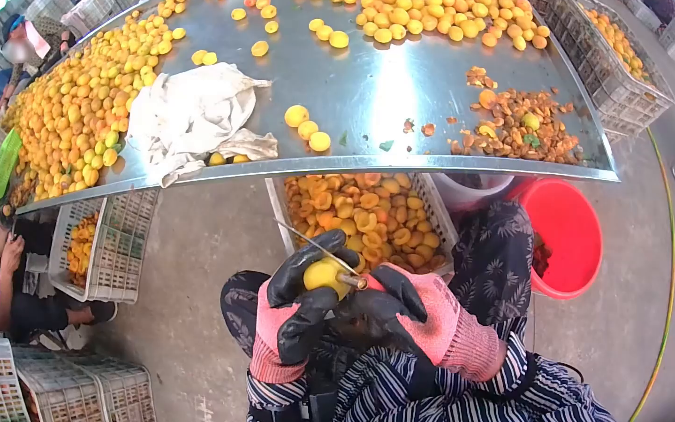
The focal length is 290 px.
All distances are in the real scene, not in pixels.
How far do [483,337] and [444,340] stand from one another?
0.159 ft

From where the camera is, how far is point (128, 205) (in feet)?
2.831

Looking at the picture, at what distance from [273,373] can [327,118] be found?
473 millimetres

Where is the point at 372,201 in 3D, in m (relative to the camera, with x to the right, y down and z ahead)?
(0.082, -0.023, 0.683)

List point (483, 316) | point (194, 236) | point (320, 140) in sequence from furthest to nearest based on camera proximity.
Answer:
point (194, 236) > point (320, 140) > point (483, 316)

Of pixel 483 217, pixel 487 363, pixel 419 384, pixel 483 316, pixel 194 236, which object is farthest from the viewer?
pixel 194 236

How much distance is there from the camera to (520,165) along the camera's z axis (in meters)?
0.439

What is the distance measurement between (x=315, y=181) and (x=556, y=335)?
963mm

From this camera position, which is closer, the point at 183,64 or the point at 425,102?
the point at 425,102

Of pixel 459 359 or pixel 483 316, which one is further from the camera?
pixel 483 316

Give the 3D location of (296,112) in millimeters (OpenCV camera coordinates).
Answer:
(-79, -189, 528)

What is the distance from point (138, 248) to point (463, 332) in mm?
1131

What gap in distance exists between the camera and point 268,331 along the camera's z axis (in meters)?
0.249

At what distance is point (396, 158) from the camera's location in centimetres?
47.4

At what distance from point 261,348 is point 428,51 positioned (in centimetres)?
71.5

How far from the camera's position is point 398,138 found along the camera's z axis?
1.742 ft

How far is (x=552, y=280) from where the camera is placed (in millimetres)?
708

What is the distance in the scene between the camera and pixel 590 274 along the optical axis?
545mm

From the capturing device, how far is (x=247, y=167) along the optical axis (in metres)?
0.483

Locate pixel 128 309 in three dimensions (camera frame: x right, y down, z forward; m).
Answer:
(-0.860, 0.373, 0.895)

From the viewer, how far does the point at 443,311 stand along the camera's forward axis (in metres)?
0.214

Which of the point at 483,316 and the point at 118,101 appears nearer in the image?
the point at 483,316

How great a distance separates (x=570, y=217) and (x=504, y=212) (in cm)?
53.7
